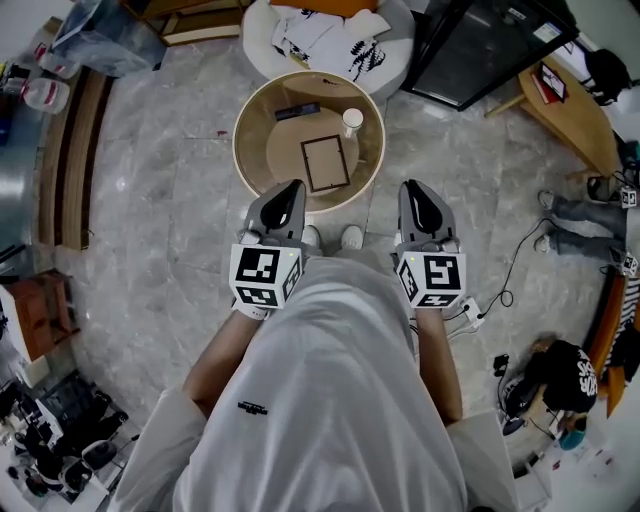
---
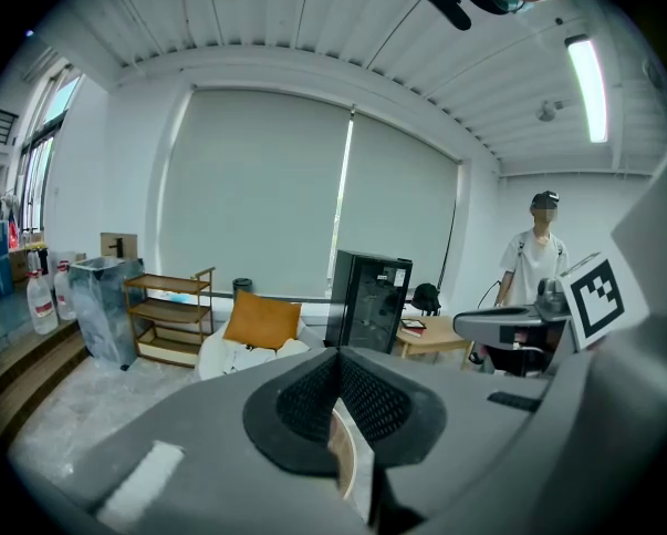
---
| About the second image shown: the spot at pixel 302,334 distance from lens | 127 cm |
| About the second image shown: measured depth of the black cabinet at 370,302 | 95 cm |
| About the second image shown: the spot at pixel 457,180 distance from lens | 194 cm |
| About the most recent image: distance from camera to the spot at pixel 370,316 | 97 cm |
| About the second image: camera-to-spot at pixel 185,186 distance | 112 cm |
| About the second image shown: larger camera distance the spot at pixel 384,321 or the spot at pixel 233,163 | the spot at pixel 233,163 |
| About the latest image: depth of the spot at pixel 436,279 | 221 cm |
